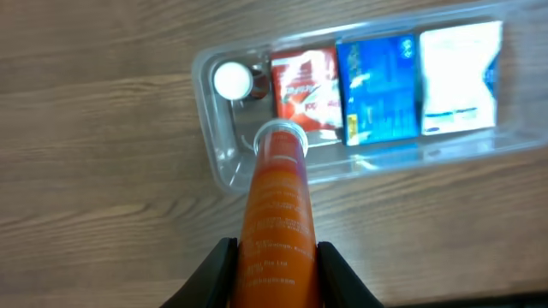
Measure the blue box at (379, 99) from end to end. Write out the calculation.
Actual size ≈ 10.9 cm
Edge pixels: (375, 39), (383, 140)
Apparent size = √((383 - 375)² + (140 - 39)²) = 101 px
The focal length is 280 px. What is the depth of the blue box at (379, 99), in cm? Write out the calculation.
Depth = focal length × actual size / apparent size = 280 × 10.9 / 101 = 30.2 cm
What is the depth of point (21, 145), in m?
0.352
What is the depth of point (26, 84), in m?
0.333
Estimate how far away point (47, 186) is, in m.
0.366
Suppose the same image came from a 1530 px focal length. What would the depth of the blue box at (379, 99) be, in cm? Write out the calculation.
Depth = focal length × actual size / apparent size = 1530 × 10.9 / 101 = 165.1 cm
